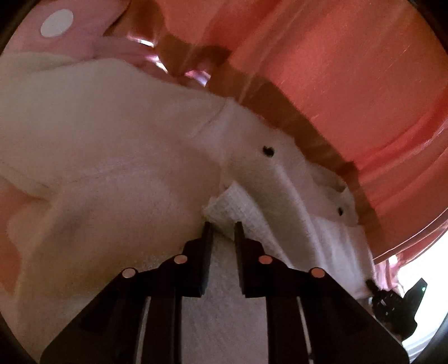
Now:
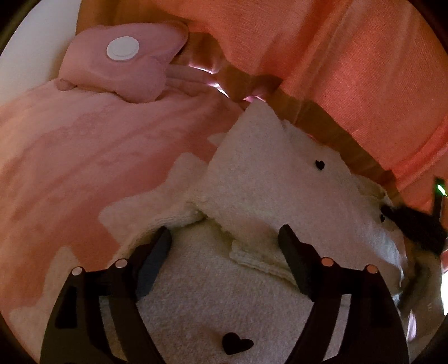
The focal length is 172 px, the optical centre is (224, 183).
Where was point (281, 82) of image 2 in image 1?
[230, 54]
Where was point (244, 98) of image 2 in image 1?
[186, 73]
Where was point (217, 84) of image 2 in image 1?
[157, 58]
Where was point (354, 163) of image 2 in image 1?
[310, 151]
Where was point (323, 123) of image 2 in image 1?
[277, 103]
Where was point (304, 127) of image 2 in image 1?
[253, 107]
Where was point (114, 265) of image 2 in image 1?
on the gripper
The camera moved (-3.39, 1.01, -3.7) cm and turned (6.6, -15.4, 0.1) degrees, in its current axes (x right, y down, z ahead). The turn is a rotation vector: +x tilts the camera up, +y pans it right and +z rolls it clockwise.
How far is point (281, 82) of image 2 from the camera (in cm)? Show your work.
In image 1: (230, 54)
Lens distortion: too large to triangulate
Estimated depth ≈ 22.8 cm
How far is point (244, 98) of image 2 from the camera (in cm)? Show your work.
In image 1: (186, 73)
Lens distortion: too large to triangulate
Estimated depth ≈ 28.5 cm
